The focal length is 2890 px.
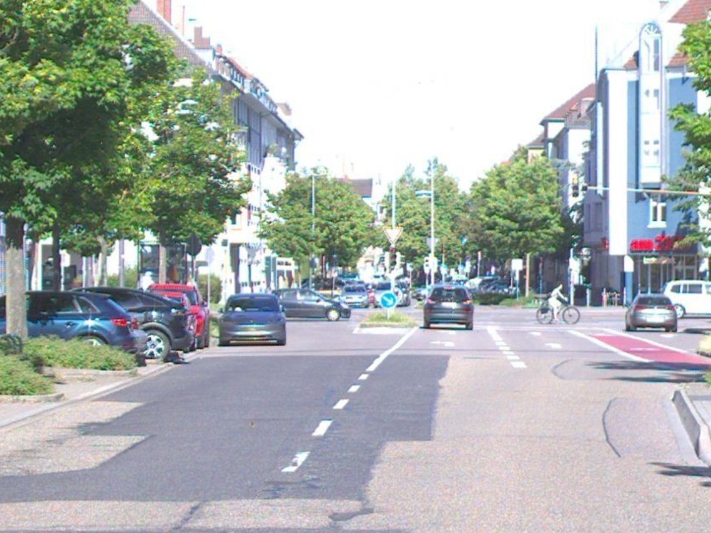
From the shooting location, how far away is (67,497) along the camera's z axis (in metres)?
20.1

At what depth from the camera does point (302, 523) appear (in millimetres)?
17803

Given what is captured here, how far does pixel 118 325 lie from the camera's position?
5282cm

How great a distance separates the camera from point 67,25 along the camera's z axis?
132ft

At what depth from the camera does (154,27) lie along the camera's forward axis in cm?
4879

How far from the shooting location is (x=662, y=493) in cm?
2053

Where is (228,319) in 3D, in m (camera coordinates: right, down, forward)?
(-3.22, 1.34, 73.89)

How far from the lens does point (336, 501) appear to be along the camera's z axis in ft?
63.5

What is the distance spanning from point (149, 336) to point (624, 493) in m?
32.8

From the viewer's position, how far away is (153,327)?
52.8 m

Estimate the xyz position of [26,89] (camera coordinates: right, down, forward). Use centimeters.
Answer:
(-437, -233, 3875)

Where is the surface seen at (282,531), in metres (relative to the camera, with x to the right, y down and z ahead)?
(-0.43, 1.56, 17.10)

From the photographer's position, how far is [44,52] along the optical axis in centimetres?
4050
